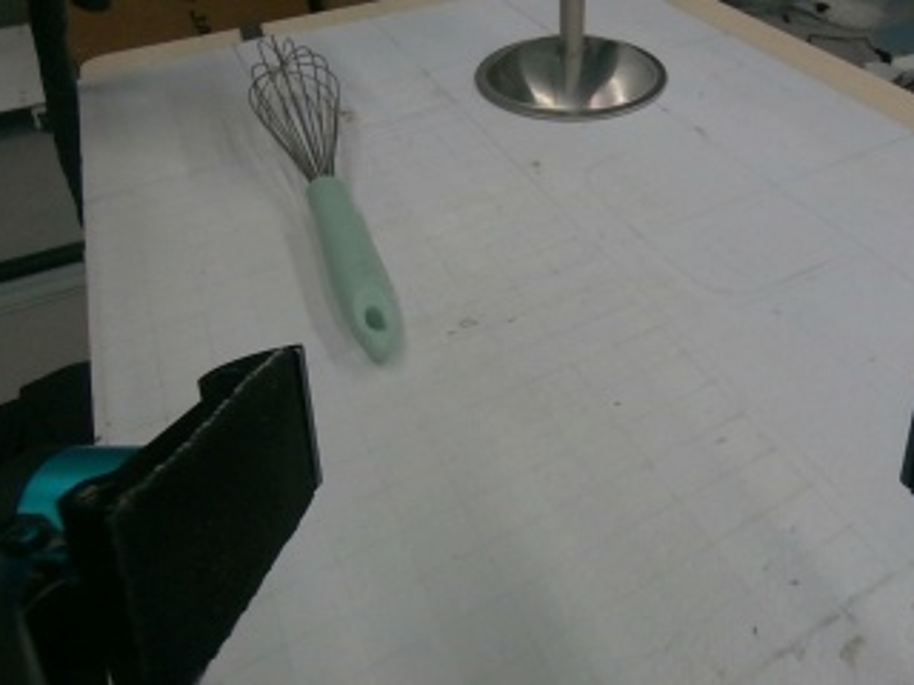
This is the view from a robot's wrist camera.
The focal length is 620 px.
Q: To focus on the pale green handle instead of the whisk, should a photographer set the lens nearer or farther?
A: nearer
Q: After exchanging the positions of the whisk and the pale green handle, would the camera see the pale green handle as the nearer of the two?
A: no
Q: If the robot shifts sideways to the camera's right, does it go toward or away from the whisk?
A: away from
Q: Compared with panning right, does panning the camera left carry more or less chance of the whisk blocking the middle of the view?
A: more
